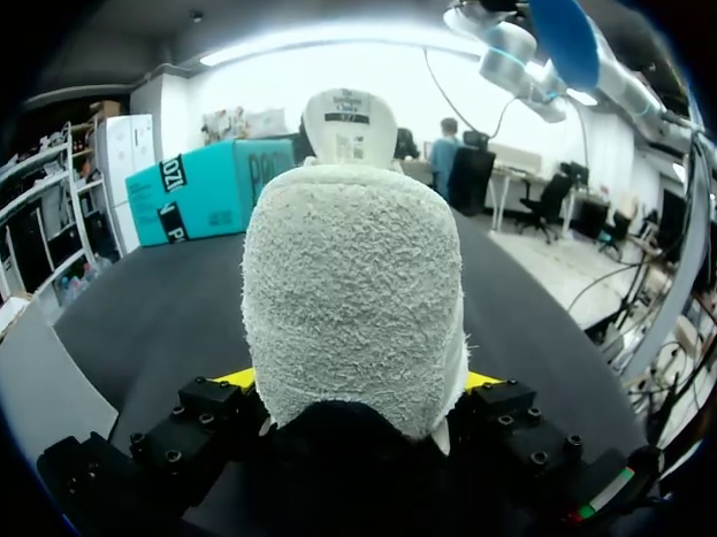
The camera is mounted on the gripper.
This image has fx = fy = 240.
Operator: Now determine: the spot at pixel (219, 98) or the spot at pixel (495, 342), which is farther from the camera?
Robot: Comparing the spot at pixel (219, 98) with the spot at pixel (495, 342), the object at greater depth is the spot at pixel (219, 98).
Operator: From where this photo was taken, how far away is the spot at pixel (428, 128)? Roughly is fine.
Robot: The camera is separated from the spot at pixel (428, 128) by 9 feet.
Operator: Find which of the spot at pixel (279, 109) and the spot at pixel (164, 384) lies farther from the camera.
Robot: Comparing the spot at pixel (279, 109) with the spot at pixel (164, 384), the object at greater depth is the spot at pixel (279, 109).
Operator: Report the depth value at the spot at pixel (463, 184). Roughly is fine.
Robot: The photo places the spot at pixel (463, 184) at a depth of 6 feet.
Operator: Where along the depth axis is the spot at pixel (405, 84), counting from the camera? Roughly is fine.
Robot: The spot at pixel (405, 84) appears at a camera distance of 8 feet.
